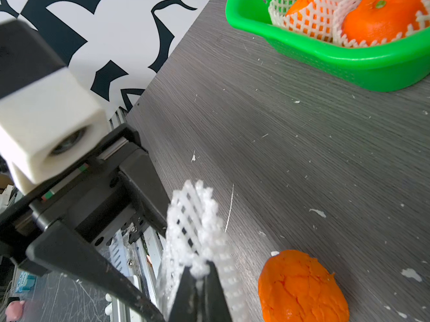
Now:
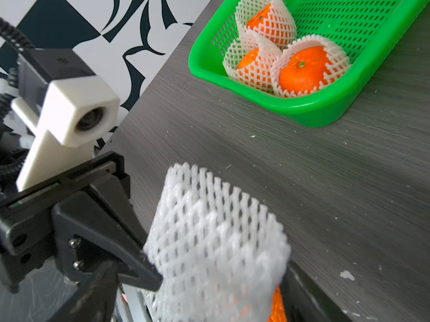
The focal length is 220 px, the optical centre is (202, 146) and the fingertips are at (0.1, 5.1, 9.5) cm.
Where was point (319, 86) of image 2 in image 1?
[407, 31]
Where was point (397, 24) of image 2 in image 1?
out of view
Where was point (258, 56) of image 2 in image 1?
out of view
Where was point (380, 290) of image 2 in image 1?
out of view
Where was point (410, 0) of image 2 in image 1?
out of view
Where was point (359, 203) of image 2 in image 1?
out of view
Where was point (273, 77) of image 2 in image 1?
[335, 24]
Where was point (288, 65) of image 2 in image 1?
[360, 6]
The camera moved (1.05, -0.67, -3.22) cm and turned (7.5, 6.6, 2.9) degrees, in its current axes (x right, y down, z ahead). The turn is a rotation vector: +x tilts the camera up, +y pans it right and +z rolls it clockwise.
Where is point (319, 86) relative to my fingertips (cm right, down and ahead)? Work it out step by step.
Match in image 1: (407, 31)
Lens distortion: small
With the camera's turn undone = (407, 31) rotated by (-7.5, -6.6, -2.9) degrees = (350, 66)
Shift in x = 350 − 319 = 31 px
Pixels from centre = 350 − 202 = 148 px
Depth = (focal length × move right − pixels from centre × move ahead) / shift = (220 × 1.05 − 148 × (-3.22)) / 31 = (231 − (-476.56)) / 31 = 707.56 / 31 = 22.8 cm
Right of the camera ≈ 12.3 cm
Down from the camera ≈ -5.8 cm
From the fingertips = (right, down, depth) − fingertips = (12.3, -5.8, 22.8) − (0.1, 5.1, 9.5) = (12.2, -10.9, 13.3) cm
Is that point where the fingertips would close? no
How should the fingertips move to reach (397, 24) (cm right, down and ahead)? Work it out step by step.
Match in image 1: out of view, so can't triangulate
Depth ≈ 17.7 cm
Right of the camera ≈ 15.8 cm
Down from the camera ≈ -9.2 cm
From the fingertips = (right, down, depth) − fingertips = (15.8, -9.2, 17.7) − (0.1, 5.1, 9.5) = (15.7, -14.3, 8.2) cm
Is that point where the fingertips would close? no
